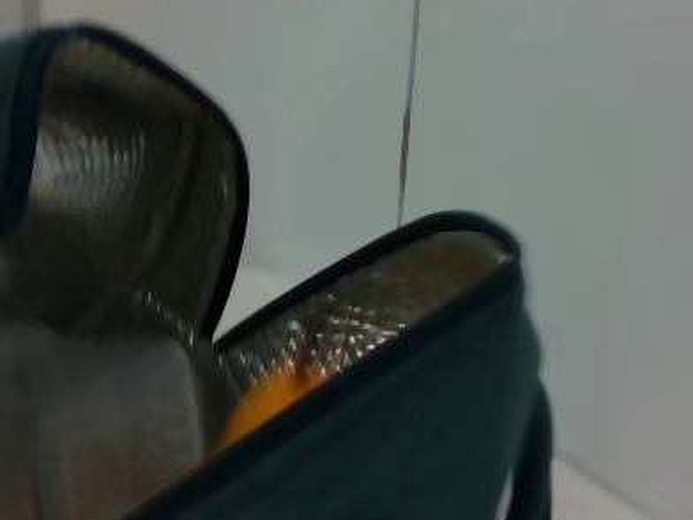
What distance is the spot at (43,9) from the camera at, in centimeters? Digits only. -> 115
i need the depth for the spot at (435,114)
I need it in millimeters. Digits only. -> 547
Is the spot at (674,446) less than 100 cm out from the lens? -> yes
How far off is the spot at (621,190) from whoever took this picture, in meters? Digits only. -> 0.45
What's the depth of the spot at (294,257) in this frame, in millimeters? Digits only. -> 701
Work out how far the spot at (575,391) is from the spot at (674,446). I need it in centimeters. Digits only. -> 6
